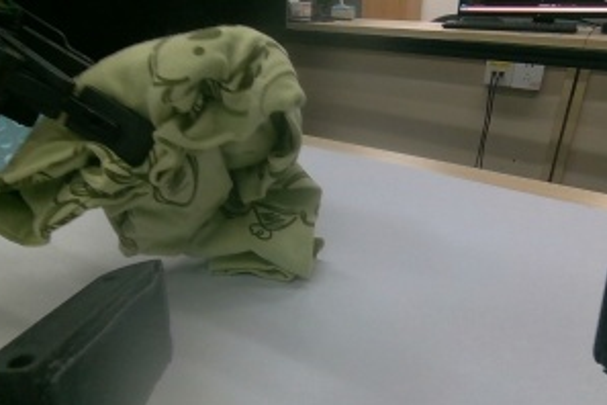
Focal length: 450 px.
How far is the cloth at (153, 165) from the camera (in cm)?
25.1
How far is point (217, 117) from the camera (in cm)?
21.8
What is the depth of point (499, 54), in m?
1.050
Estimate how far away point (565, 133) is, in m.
1.360
